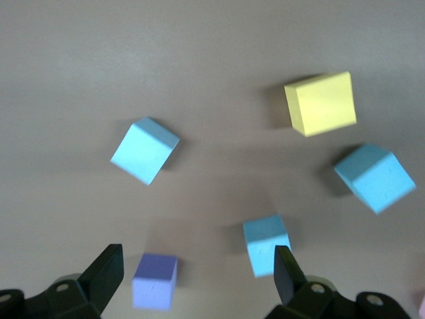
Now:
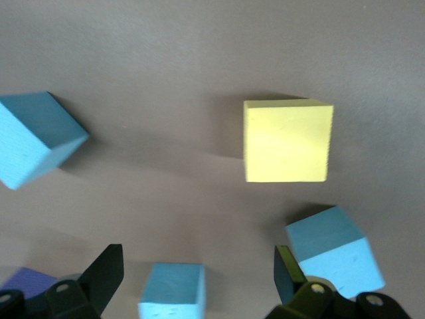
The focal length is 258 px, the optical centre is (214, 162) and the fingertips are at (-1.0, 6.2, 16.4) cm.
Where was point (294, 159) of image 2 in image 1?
[333, 113]
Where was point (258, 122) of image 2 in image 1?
[304, 95]
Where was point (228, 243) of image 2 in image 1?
[293, 192]
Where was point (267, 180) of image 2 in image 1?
[319, 131]
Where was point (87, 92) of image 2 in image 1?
[175, 109]
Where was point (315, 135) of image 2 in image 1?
[342, 94]
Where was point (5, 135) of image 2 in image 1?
[142, 147]
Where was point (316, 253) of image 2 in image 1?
[362, 175]
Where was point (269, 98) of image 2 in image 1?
[300, 80]
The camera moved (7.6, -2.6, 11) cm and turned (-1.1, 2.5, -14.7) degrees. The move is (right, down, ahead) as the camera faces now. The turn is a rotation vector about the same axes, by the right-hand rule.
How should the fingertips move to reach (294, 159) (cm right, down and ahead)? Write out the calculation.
In image 1: (333, 113)
Lens distortion: small
With the camera's turn undone = (333, 113) rotated by (1.1, -2.5, 14.7) degrees = (329, 139)
Parallax in x = 329 − 294 = 35 px
Pixels from centre = 329 − 214 = 115 px
Depth = (focal length × move right − pixels from centre × move ahead) / parallax = (258 × 7.6 − 115 × 11) / 35 = (1960.8 − 1265) / 35 = 695.8 / 35 = 19.9 cm
Right of the camera = (x − centre x) × depth / focal length = (294 − 214) × 19.9 / 258 = 6.2 cm
Down from the camera = (y − centre y) × depth / focal length = (159 − 162) × 19.9 / 258 = -0.2 cm
From the fingertips = (right, down, depth) − fingertips = (6.2, -0.2, 19.9) − (-1.0, 6.2, 16.4) = (7.2, -6.4, 3.5) cm
Between the fingers? no
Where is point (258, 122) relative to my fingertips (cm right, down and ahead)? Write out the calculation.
In image 1: (304, 95)
Lens distortion: small
With the camera's turn undone = (304, 95) rotated by (1.1, -2.5, 14.7) degrees = (306, 114)
Parallax in x = 306 − 258 = 48 px
Pixels from centre = 306 − 214 = 92 px
Depth = (focal length × move right − pixels from centre × move ahead) / parallax = (258 × 7.6 − 92 × 11) / 48 = (1960.8 − 1012) / 48 = 948.8 / 48 = 19.8 cm
Right of the camera = (x − centre x) × depth / focal length = (258 − 214) × 19.8 / 258 = 3.4 cm
Down from the camera = (y − centre y) × depth / focal length = (122 − 162) × 19.8 / 258 = -3.1 cm
From the fingertips = (right, down, depth) − fingertips = (3.4, -3.1, 19.8) − (-1.0, 6.2, 16.4) = (4.4, -9.3, 3.4) cm
Between the fingers? no
